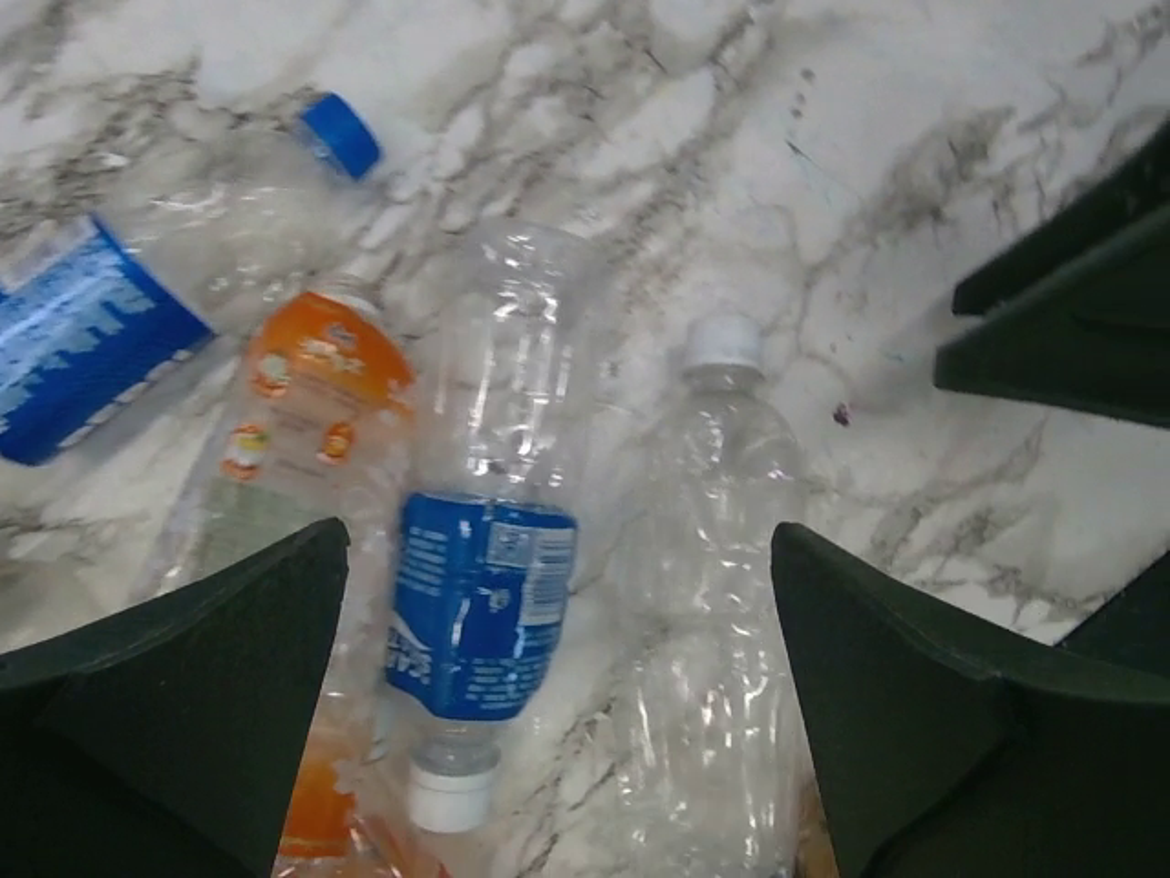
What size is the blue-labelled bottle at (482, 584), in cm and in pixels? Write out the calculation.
Real size ~ 23.4 cm
Opposite edges: (456, 830), (522, 223)
Size in pixels = sqrt((522 - 456)**2 + (830 - 223)**2) = 611 px
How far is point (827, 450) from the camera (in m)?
0.31
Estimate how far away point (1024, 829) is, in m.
0.07
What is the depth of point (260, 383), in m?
0.22
